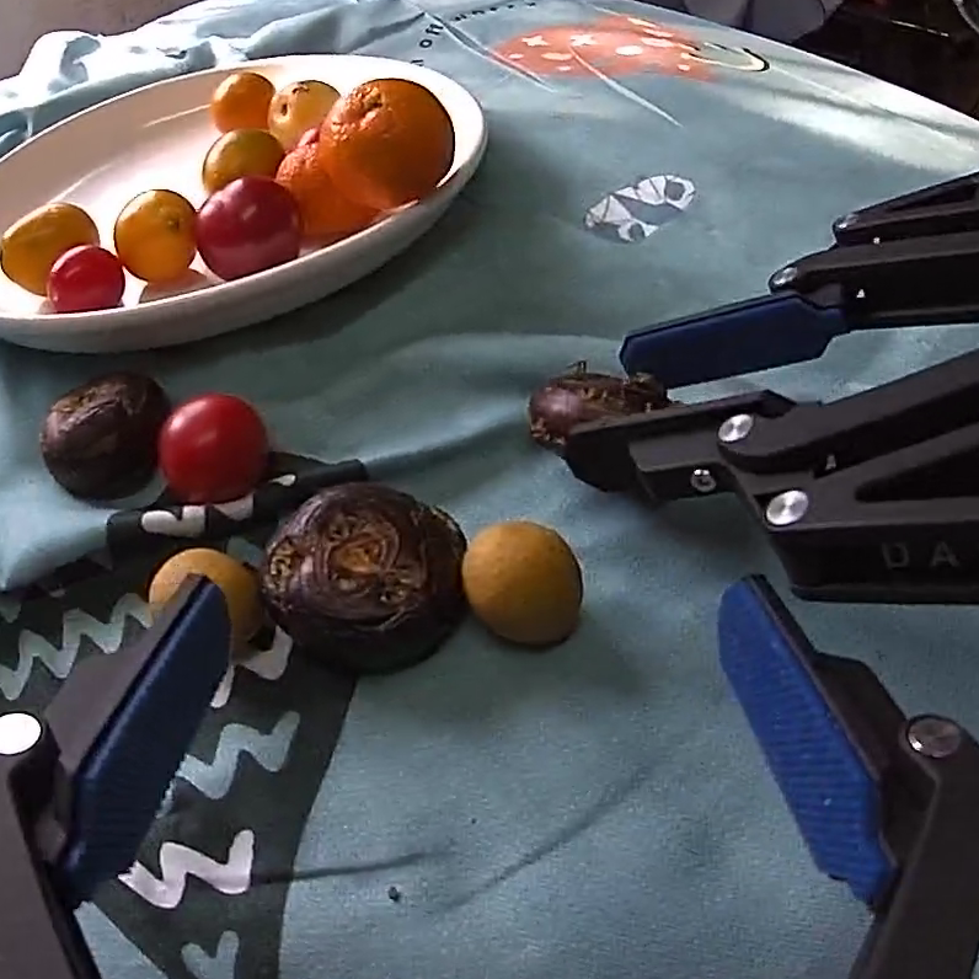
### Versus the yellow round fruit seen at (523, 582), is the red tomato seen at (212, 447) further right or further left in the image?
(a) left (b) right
a

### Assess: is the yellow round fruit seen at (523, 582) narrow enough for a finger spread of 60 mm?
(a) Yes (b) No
a

